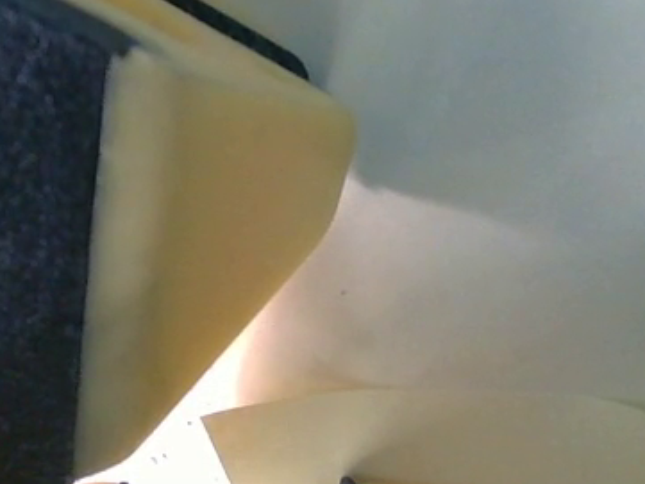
The range from the camera to the surface at (533, 158) is 8 cm.
Straight-line distance, the surface at (533, 158) to the surface at (324, 50): 3 cm.
In the comparison between the surface at (460, 68) and the surface at (234, 445), the closer to the camera is the surface at (460, 68).
Of the surface at (150, 442) and the surface at (324, 50), the one farther from the camera is the surface at (150, 442).
The estimated depth of the surface at (361, 442) from the camera is 9 cm.
As the crow flies, the surface at (460, 68) to the surface at (150, 442) is 8 cm.
